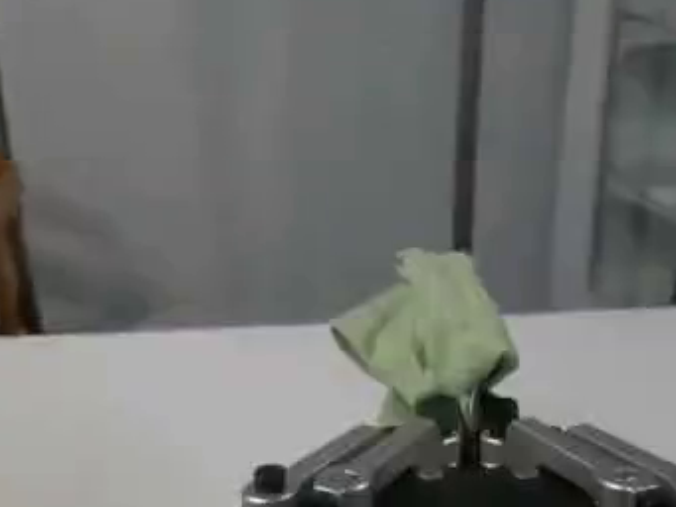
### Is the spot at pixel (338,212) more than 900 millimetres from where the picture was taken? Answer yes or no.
Yes

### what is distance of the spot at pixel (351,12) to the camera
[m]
Estimated at 1.753 metres.

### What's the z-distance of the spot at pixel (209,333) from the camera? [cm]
66.2 centimetres.

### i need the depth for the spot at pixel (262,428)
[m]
Close to 0.514 metres.

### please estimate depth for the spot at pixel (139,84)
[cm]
The spot at pixel (139,84) sits about 179.2 centimetres away.

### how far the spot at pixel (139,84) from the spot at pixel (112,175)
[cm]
Straight line: 26.0 centimetres.

